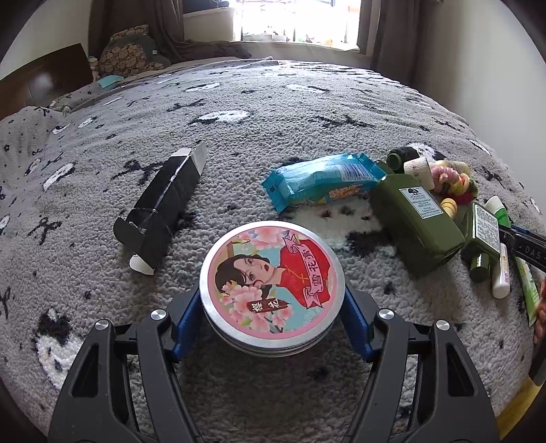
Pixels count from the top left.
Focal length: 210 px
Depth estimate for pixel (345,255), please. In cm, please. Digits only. 13.2
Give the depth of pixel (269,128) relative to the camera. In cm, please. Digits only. 25.2
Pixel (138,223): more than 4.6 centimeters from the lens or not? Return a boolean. true
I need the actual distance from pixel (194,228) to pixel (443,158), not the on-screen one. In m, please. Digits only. 0.353
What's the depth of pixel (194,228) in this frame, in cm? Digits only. 14.3
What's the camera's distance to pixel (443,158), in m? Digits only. 0.241
